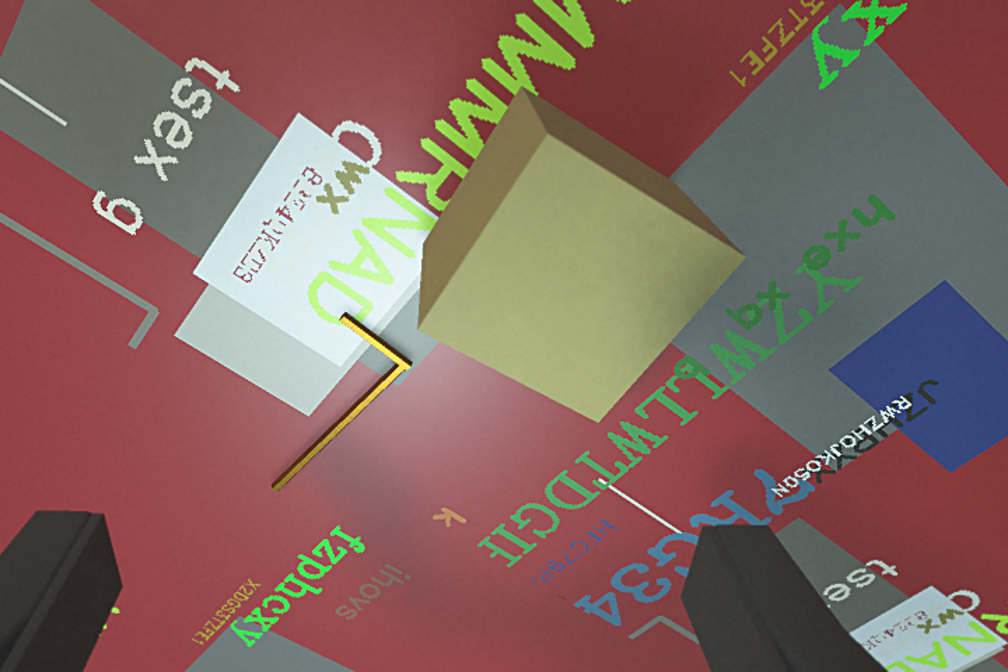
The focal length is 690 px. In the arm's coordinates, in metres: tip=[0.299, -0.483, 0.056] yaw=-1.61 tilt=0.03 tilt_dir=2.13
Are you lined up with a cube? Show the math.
Cube: at (566, 261)
Spot straight below the gripper: (417, 341)
Gap right in the picture: about 0.026 m
Gap up in the picture: about 0.043 m
Picture right, in the arm's axes = (cos(yaw), sin(yaw)) = (cos(-1.61), sin(-1.61)) = (-0.039, -0.999)
Picture up, in the arm's axes = (-sin(yaw), cos(yaw)) = (0.999, -0.039)
Move = gap right * picture right + gap up * picture up = 0.026 * (-0.039, -0.999) + 0.043 * (0.999, -0.039) = (0.042, -0.028) m
New position = tip + move = (0.299, -0.483) + (0.042, -0.028) = (0.341, -0.511) m
Distance to move = sqrt(0.042^2 + (-0.028)^2) = 0.050 m
Lined up (within 0.02 m)? 0.050 >= 0.02, so no
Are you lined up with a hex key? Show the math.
Hex key: at (359, 405)
Spot straight below the gripper: (417, 341)
Gap right in the picture: about -0.016 m
Gap up in the picture: about -0.020 m
Picture right, in the arm's axes = (cos(yaw), sin(yaw)) = (cos(-1.61), sin(-1.61)) = (-0.039, -0.999)
Picture up, in the arm's axes = (-sin(yaw), cos(yaw)) = (0.999, -0.039)
Move = gap right * picture right + gap up * picture up = -0.016 * (-0.039, -0.999) + (-0.020) * (0.999, -0.039) = (-0.019, 0.017) m
New position = tip + move = (0.299, -0.483) + (-0.019, 0.017) = (0.280, -0.466) m
Distance to move = sqrt((-0.019)^2 + 0.017^2) = 0.025 m
Lined up (within 0.02 m)? 0.025 >= 0.02, so no
